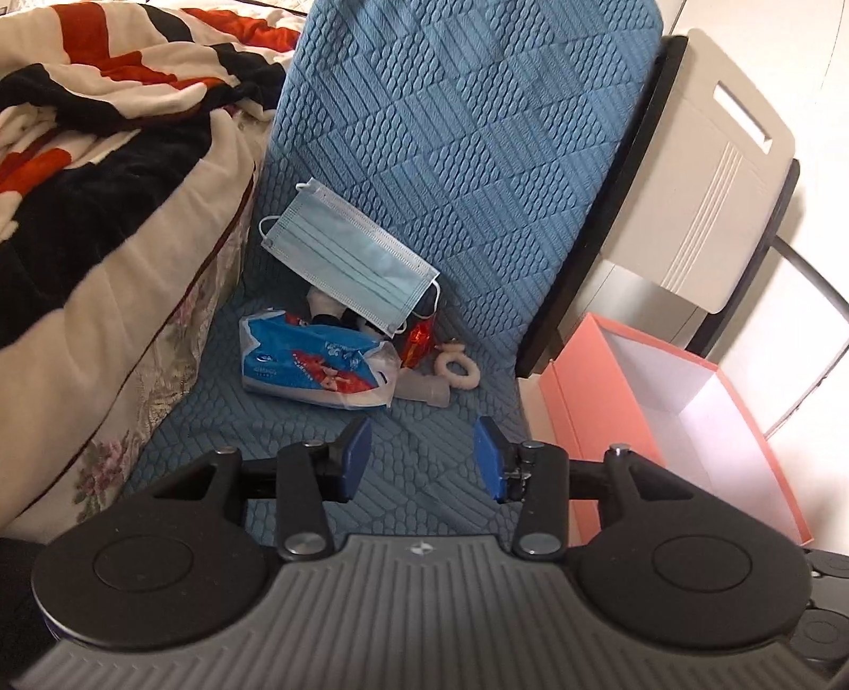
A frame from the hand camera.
> Tell me how wide the blue-and-white plastic bag is. No need to be exact. Answer in a sentence.
The real-world width of the blue-and-white plastic bag is close to 7 cm.
> What's the span of the blue face mask along its longest direction? No need to be exact. Answer in a sentence.
In the real world, the longest dimension of the blue face mask is about 18 cm.
> What is the maximum extent of the blue-and-white plastic bag? No need to be exact. Answer in a sentence.
The real-world length of the blue-and-white plastic bag comes to approximately 15 cm.
> What distance separates the blue face mask at [322, 238] from the blue quilted cover at [470, 123]? No need to be exact. Answer in a sentence.
The blue face mask at [322, 238] and the blue quilted cover at [470, 123] are 20 cm apart.
> In terms of depth, which comes first from the camera: the blue face mask or the blue-and-white plastic bag? Answer in a sentence.
Depth-wise, of the blue face mask and the blue-and-white plastic bag, the nearer is the blue-and-white plastic bag.
